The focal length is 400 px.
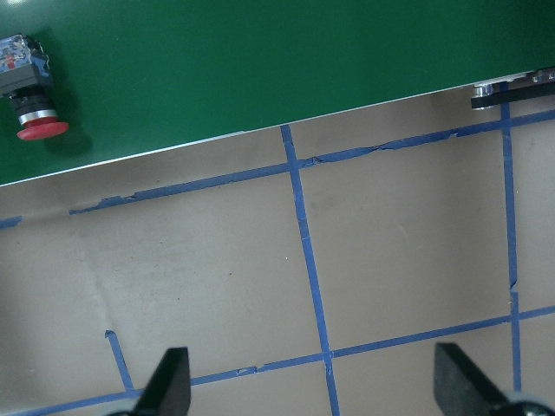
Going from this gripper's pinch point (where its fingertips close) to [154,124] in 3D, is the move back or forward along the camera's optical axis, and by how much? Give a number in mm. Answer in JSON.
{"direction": "forward", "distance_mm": 193}

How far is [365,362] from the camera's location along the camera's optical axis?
19.70 inches

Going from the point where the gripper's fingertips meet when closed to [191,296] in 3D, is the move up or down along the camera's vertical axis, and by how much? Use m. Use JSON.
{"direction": "down", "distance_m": 0.047}

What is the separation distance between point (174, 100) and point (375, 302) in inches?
12.63

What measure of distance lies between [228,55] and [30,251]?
0.31 meters

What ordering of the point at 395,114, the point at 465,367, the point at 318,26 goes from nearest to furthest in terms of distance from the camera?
the point at 465,367 < the point at 318,26 < the point at 395,114

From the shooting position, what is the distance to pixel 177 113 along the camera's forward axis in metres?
0.35

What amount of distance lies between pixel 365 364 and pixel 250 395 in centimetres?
15.0

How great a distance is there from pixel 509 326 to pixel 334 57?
1.307ft

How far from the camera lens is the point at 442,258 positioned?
18.63 inches

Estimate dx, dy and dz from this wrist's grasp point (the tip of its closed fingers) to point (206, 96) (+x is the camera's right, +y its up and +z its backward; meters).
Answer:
(-0.077, 0.155, -0.190)

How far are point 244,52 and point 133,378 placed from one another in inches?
15.75

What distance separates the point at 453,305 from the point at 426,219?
118 mm

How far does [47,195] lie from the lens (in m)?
0.43

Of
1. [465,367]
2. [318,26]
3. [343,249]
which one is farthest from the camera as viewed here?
[343,249]

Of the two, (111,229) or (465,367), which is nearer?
(465,367)

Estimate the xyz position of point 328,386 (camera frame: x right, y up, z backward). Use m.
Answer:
(0.057, -0.230, -0.506)

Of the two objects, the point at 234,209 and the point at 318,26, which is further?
the point at 234,209

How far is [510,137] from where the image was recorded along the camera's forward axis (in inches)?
17.45

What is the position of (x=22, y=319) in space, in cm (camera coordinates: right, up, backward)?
(-30.2, -13.2, -46.2)

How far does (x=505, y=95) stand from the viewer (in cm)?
38.2

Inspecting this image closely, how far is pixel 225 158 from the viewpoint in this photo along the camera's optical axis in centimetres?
43.2

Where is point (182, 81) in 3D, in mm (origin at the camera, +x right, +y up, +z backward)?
(-87, 107, -347)

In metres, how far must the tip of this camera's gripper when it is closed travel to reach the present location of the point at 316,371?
0.37

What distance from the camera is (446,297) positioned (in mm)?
486

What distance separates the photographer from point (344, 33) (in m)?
0.34
